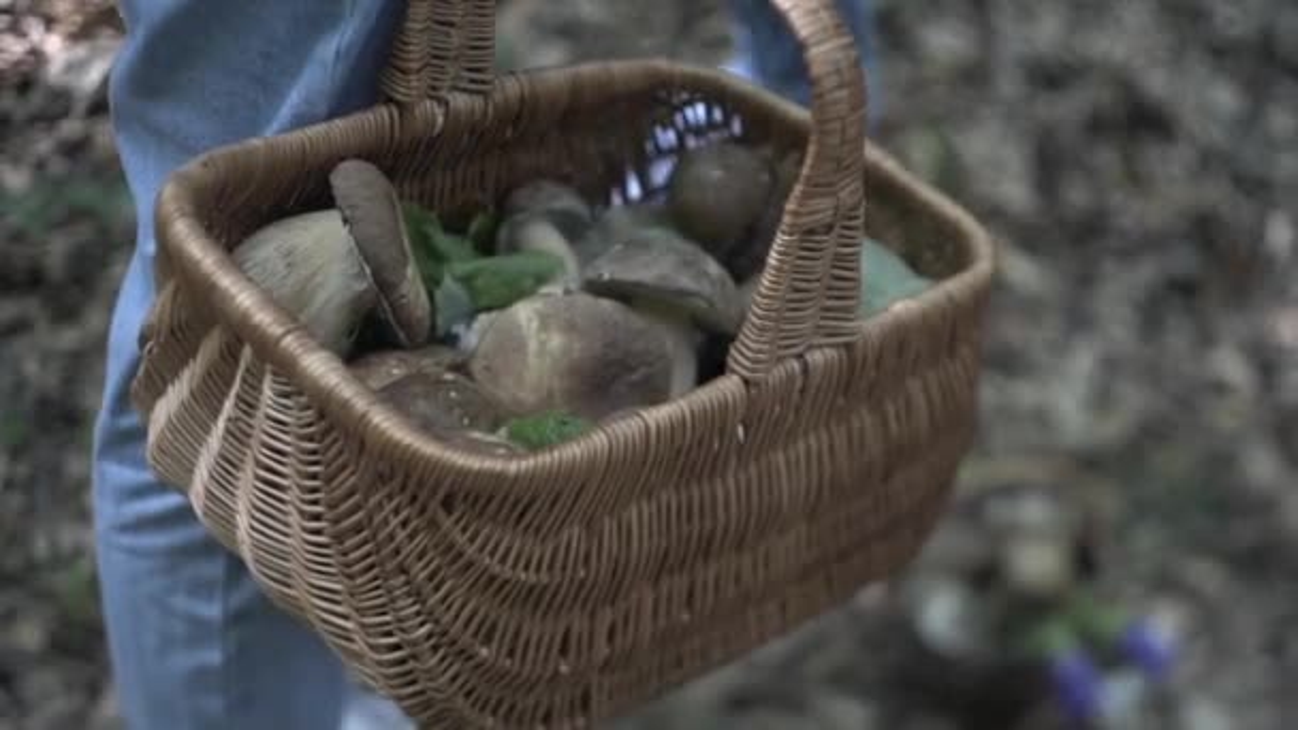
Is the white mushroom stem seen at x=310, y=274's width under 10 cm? yes
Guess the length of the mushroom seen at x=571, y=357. about 9.0 cm
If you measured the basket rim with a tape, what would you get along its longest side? about 35.5 cm
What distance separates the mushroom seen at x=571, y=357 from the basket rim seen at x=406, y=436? about 13.3 cm
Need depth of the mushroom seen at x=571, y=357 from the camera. about 105.7 cm
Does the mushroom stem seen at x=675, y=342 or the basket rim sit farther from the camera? the mushroom stem
